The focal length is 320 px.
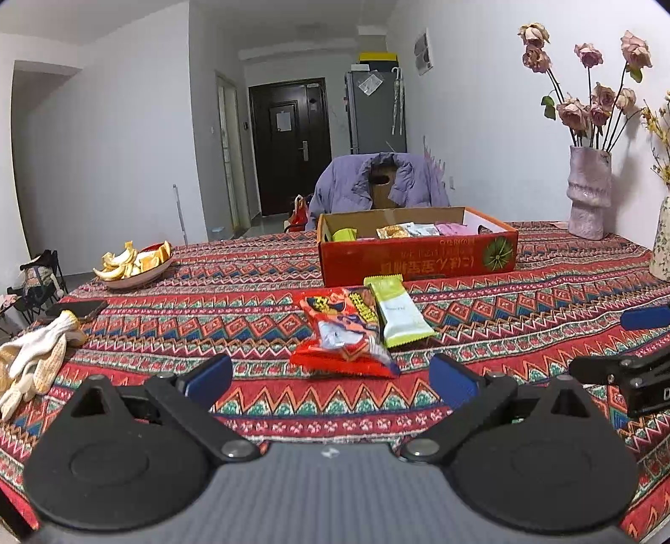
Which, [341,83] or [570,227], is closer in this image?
[570,227]

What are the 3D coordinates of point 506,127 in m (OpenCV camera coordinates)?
(0.781, -0.664, 1.183)

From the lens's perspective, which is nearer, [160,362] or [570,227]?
[160,362]

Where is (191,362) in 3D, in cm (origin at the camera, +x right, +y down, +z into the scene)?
(-16.0, 10.1, 31.8)

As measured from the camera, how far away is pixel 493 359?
0.285 meters

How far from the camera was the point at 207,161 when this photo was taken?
2.832m

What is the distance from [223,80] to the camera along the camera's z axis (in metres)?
3.247

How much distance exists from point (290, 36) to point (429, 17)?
264.3 centimetres

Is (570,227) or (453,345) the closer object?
(453,345)

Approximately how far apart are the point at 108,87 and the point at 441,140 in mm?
3153

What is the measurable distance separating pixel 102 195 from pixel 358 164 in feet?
9.182

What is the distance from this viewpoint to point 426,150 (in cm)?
241.6

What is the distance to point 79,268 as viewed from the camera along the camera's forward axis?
2826 millimetres

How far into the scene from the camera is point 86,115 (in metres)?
2.217

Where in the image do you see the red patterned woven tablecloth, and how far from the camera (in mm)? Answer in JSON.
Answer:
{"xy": [503, 310], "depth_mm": 371}

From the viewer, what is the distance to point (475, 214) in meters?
0.615

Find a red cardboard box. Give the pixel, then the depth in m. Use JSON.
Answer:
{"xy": [419, 259], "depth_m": 0.462}

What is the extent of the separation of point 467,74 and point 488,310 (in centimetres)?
164.7

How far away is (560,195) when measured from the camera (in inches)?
35.50
